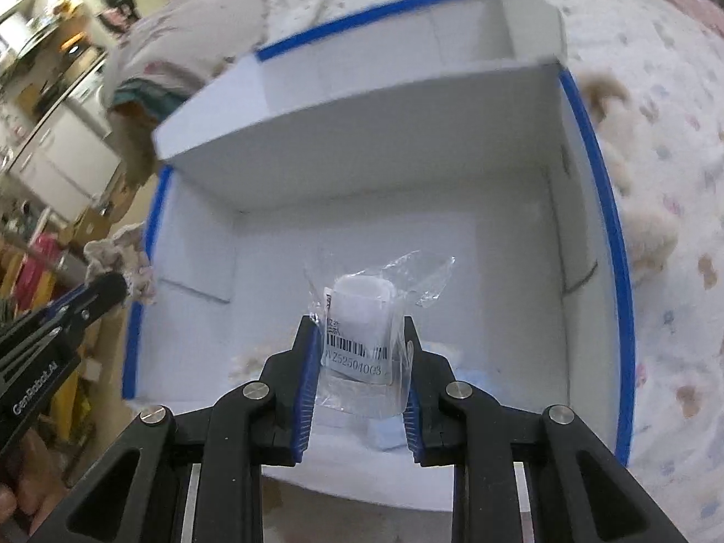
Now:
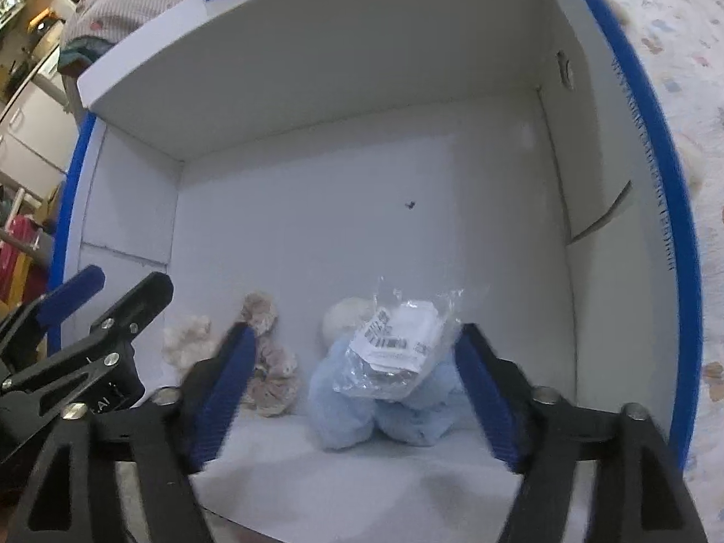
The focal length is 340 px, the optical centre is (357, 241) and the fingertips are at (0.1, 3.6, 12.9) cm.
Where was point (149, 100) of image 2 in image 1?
[225, 163]
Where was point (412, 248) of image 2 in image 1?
[437, 297]
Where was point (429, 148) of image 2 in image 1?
[455, 218]
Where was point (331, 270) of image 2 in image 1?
[370, 313]
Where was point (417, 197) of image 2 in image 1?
[444, 257]
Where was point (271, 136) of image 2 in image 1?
[323, 200]
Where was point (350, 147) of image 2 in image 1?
[390, 213]
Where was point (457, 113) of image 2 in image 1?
[479, 189]
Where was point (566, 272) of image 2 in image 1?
[562, 319]
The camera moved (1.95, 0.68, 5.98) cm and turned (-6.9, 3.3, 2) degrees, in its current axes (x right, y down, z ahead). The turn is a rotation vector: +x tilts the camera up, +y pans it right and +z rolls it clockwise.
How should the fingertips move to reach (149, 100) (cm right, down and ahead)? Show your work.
In image 1: (225, 163)
Lens distortion: too large to triangulate
Depth: about 20.5 cm
Right of the camera: about -15.7 cm
Down from the camera: about -10.6 cm
From the fingertips = (right, down, depth) - fingertips = (-15.7, -10.6, 20.5) - (0.1, 3.6, 12.9) = (-15.8, -14.2, 7.6) cm
Would the fingertips close on that exact spot? no
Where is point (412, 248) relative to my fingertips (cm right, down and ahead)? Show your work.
In image 1: (437, 297)
Lens distortion: too large to triangulate
Depth: about 20.3 cm
Right of the camera = (x - centre x) * depth / focal length = (412 - 357) * 20.3 / 340 = 3.3 cm
Down from the camera = (y - centre y) * depth / focal length = (248 - 241) * 20.3 / 340 = 0.4 cm
From the fingertips = (right, down, depth) - fingertips = (3.3, 0.4, 20.3) - (0.1, 3.6, 12.9) = (3.2, -3.2, 7.4) cm
Would the fingertips close on that exact spot? no
